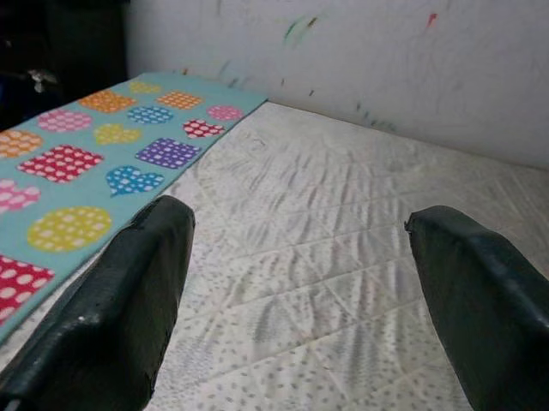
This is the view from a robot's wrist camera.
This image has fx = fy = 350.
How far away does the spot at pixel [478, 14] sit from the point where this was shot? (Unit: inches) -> roughly 43.2in
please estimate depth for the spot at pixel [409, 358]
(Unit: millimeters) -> roughly 531mm
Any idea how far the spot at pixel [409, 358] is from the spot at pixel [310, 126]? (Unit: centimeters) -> roughly 87.9cm
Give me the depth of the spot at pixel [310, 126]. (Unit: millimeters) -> roughly 1244mm
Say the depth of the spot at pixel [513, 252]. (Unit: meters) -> roughly 0.070m
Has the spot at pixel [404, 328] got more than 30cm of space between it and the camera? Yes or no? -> yes
